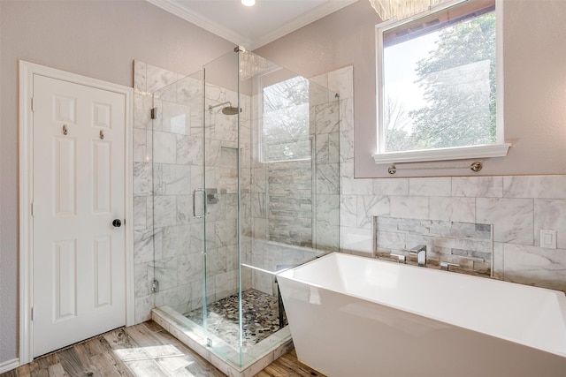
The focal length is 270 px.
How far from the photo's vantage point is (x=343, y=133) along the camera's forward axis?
106 inches

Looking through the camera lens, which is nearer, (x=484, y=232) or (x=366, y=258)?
(x=484, y=232)

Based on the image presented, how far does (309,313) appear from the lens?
1798 millimetres

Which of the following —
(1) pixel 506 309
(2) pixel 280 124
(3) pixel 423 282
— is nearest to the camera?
(1) pixel 506 309

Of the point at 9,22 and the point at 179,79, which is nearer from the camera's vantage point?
the point at 9,22

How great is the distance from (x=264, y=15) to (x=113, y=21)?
1503 mm

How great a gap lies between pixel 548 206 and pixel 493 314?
2.65 feet

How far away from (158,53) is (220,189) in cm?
163

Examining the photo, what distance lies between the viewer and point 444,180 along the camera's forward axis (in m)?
2.13

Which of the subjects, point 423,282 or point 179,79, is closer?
point 423,282

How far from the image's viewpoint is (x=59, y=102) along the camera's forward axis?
6.84 ft

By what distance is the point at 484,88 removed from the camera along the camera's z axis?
2.02 meters

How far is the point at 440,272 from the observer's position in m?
2.03

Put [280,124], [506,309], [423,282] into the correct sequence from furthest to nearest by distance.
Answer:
[280,124]
[423,282]
[506,309]

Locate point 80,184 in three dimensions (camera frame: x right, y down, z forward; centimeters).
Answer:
(-167, -4, 220)

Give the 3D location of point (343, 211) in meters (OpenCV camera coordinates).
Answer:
(0.62, 0.23, 2.71)

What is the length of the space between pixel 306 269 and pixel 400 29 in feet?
7.57

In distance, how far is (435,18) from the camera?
2.25 meters

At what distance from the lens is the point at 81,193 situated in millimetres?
2205

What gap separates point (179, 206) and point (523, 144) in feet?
9.29

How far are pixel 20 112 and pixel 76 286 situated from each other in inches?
54.9

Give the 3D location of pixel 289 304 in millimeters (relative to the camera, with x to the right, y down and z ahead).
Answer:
(47, 828, 1903)

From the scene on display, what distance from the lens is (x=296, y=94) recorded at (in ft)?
8.55
